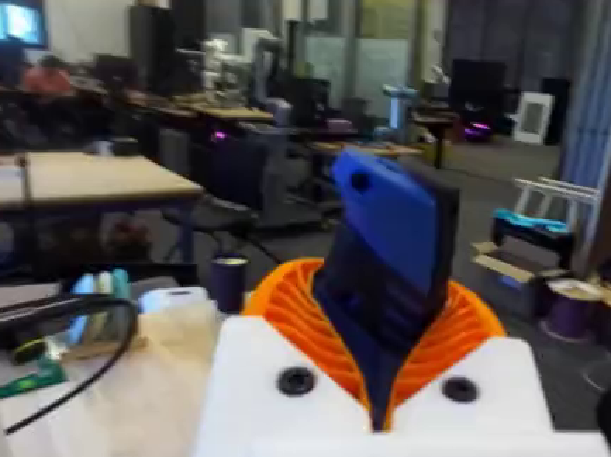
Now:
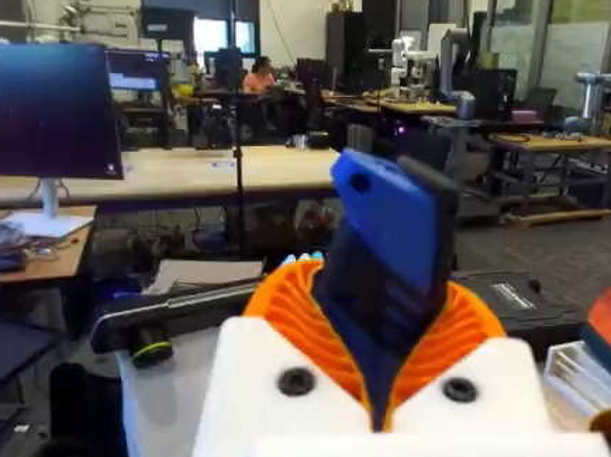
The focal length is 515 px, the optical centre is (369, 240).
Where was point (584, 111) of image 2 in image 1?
[391, 122]
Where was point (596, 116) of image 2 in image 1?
[402, 126]
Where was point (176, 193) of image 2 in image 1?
out of view
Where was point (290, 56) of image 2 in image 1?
[86, 51]
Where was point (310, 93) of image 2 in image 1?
[113, 94]
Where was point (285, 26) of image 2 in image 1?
[77, 16]
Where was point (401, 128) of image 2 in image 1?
[220, 134]
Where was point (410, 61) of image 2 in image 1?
[224, 65]
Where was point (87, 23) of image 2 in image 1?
out of view
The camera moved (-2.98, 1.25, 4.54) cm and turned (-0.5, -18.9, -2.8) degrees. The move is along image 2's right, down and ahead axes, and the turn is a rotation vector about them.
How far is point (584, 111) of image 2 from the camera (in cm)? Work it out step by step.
Same point in image 1: (391, 122)
Lens distortion: small
With the camera's turn undone = (391, 122) rotated by (0.5, 18.9, 2.8) degrees = (577, 114)
Disparity in x = 577 − 584 = -7 px, too small to triangulate
Depth by eye ≈ 425.2 cm
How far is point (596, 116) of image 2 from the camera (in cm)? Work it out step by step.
Same point in image 1: (402, 126)
Lens distortion: small
With the camera's turn undone = (402, 126) rotated by (0.5, 18.9, 2.8) degrees = (590, 118)
Disparity in x = 590 − 596 = -6 px, too small to triangulate
Depth by eye ≈ 424.0 cm
